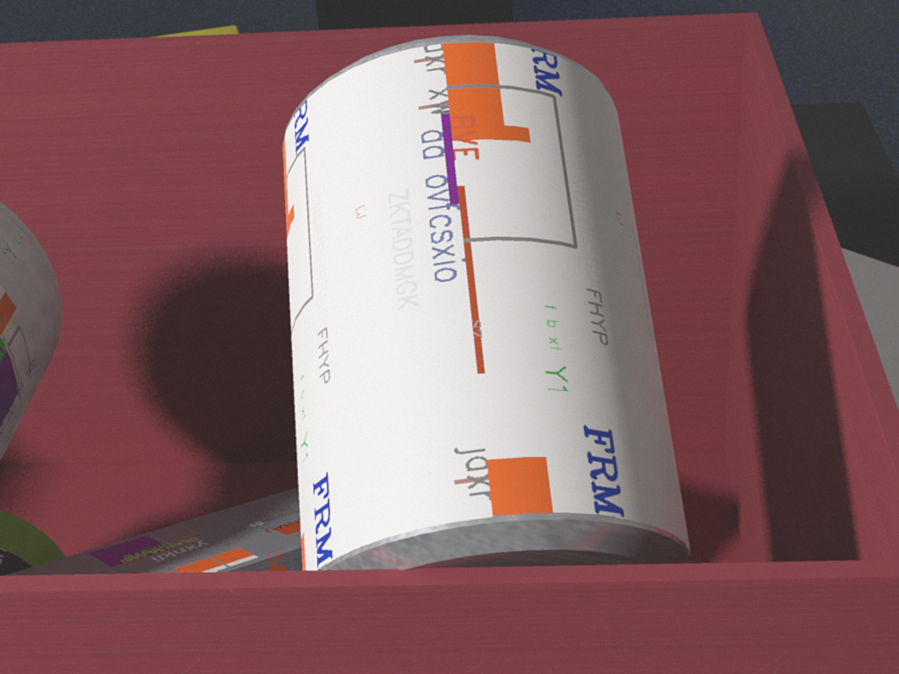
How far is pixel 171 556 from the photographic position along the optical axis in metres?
0.399

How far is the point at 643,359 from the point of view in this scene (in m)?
0.293

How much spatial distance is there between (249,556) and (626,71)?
19.8cm

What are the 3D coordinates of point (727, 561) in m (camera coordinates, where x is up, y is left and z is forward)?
(-0.075, -0.093, 0.512)

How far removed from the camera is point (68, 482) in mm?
570

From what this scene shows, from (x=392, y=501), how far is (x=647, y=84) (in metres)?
0.254

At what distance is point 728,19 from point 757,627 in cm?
25.7

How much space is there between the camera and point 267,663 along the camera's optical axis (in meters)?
0.275

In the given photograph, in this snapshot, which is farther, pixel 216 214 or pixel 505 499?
pixel 216 214

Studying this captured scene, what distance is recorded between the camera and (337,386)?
285 millimetres

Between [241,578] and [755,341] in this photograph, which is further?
[755,341]

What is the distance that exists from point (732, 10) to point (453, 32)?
2.301 metres

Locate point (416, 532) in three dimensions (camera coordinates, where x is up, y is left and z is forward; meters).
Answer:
(-0.033, 0.006, 0.263)

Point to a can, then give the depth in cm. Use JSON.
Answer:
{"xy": [472, 319], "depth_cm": 27.8}

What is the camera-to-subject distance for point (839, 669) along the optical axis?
270mm

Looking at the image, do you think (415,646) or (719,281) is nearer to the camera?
(415,646)

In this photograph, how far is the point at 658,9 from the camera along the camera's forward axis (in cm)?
269.9

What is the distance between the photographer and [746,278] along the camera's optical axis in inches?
19.13
